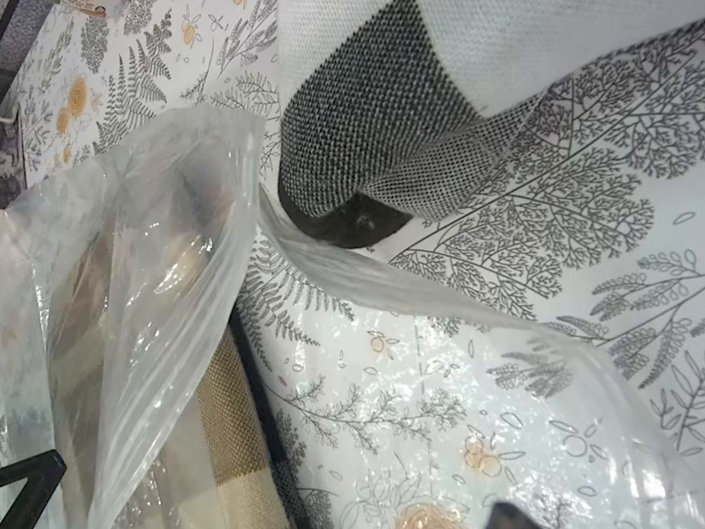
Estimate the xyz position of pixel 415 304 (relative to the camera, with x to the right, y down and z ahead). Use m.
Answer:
(0.028, 0.018, 0.283)

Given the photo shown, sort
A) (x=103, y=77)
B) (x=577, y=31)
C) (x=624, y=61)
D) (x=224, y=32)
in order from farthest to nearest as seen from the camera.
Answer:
(x=103, y=77) → (x=224, y=32) → (x=624, y=61) → (x=577, y=31)

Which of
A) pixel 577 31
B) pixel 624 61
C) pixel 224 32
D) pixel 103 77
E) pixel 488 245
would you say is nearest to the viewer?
pixel 577 31

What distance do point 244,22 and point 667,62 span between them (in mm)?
240

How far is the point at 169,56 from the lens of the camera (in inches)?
15.69

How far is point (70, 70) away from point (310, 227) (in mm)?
422

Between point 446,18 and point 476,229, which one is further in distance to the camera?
point 476,229

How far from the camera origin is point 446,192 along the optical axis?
24.9cm

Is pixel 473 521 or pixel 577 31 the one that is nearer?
pixel 577 31

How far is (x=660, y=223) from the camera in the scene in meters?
0.230

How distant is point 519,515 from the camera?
0.101 meters

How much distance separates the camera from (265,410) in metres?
0.340

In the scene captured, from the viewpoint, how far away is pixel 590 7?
0.541 ft

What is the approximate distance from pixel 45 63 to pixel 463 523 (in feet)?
1.927

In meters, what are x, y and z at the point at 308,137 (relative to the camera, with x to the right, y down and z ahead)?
(-0.019, -0.048, 0.212)

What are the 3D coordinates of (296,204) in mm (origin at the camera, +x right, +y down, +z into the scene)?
(-26, -25, 232)

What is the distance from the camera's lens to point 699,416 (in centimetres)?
22.5

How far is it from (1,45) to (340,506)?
0.670 m

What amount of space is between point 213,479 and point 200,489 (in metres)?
0.015

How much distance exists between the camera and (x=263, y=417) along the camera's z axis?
13.43 inches

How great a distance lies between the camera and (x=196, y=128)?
0.370 m

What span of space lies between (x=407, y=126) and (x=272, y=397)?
202 mm
